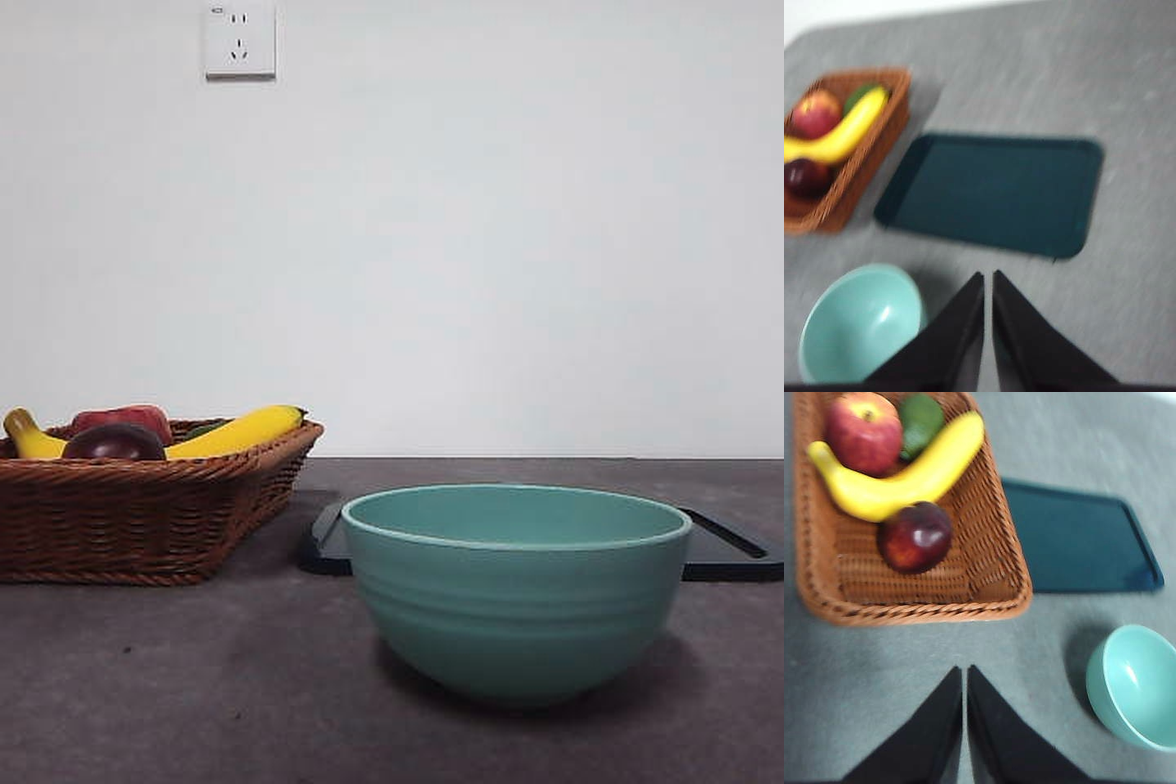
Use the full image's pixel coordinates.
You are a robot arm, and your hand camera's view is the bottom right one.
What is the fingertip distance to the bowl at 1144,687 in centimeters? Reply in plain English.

The distance from the fingertips to the bowl at 1144,687 is 36.7 cm.

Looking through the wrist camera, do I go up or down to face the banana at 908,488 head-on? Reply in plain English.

To face the banana at 908,488 head-on, the arm should shift in its camera frame up.

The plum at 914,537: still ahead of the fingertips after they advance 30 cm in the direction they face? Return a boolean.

false

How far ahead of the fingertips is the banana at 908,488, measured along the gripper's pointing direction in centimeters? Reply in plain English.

In the gripper's forward direction, the gap from the tips to the banana at 908,488 measures 25.4 cm.

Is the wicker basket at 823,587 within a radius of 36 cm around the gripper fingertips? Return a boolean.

true

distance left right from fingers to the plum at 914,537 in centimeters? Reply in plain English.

The left-right offset of the plum at 914,537 with respect to the end effector is 4.4 cm to the left.

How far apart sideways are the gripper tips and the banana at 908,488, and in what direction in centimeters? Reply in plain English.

Measured sideways from the fingers, the position of the banana at 908,488 is 5.4 cm to the left.

